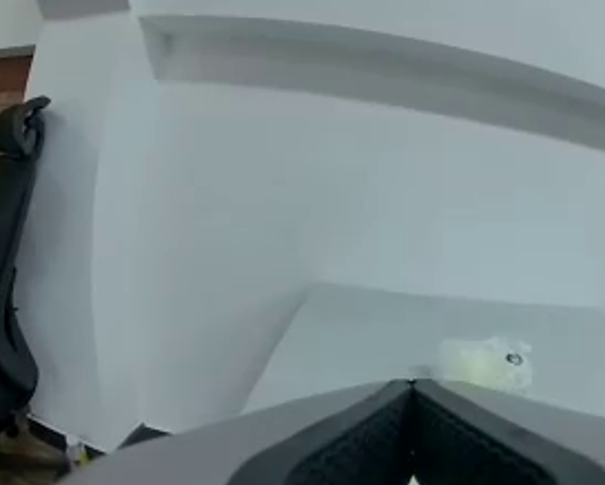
**I'd like the distance from the camera to the spot at pixel 169,69. I need it in centimeters. A rough figure will do. Just the number.**
111

**the depth at the spot at pixel 521,244, in centimeters? A rough figure will do. Just the number.**
93

**In this picture, how far from the camera is the spot at pixel 218,21, in centimeters? A rough figure will do. Just the number.**
91

**Is the spot at pixel 262,58 at less than 60 cm from the camera? Yes or no?**
No.

**Work out whether the spot at pixel 282,109 or the spot at pixel 431,12 is the more distant one.**
spot at pixel 282,109

**Guess how far the spot at pixel 149,273 is from the lens. I need it in centimeters. A rough figure will do. Just the number.**
120

